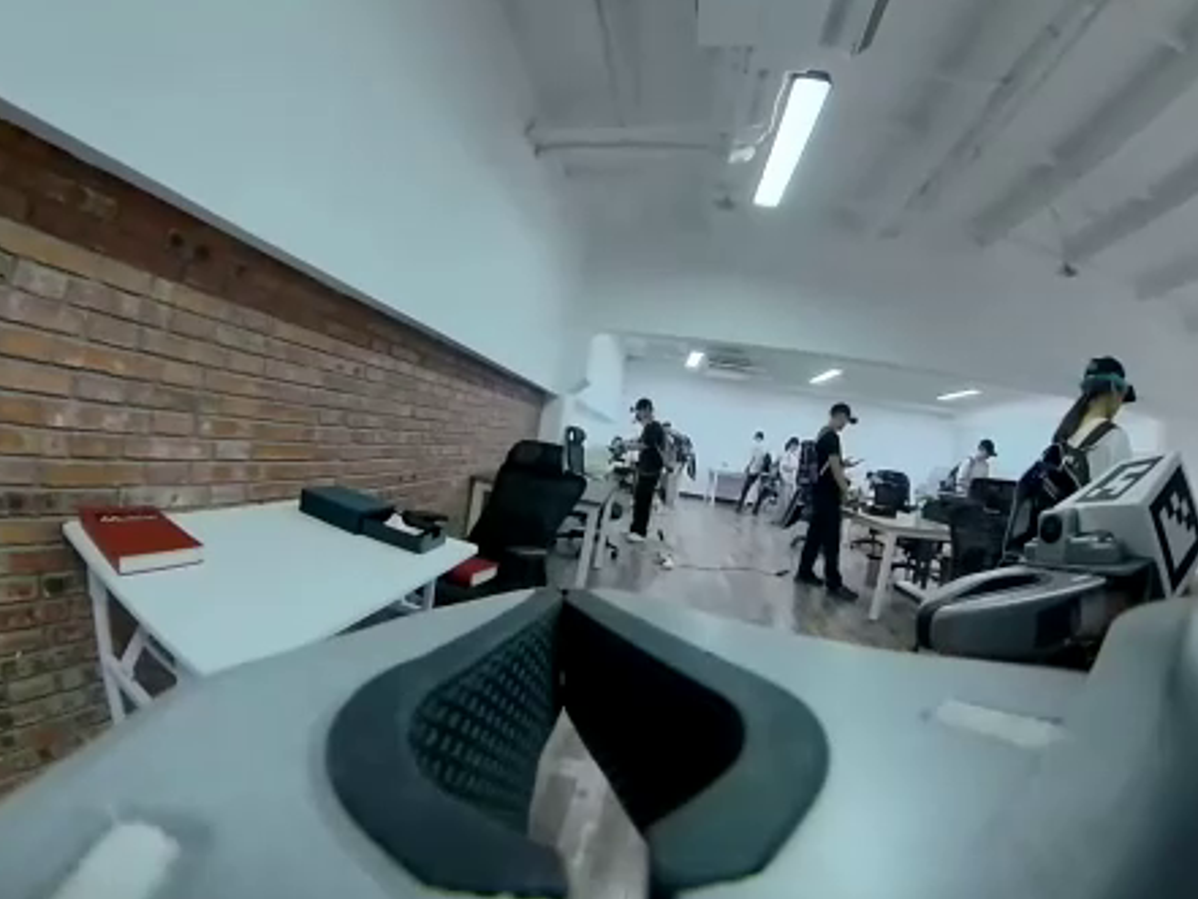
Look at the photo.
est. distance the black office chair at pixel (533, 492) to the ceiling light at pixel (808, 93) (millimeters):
2416
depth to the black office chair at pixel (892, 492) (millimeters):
3830
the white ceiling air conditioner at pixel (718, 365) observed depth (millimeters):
5072
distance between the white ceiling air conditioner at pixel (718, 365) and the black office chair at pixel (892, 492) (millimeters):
2610
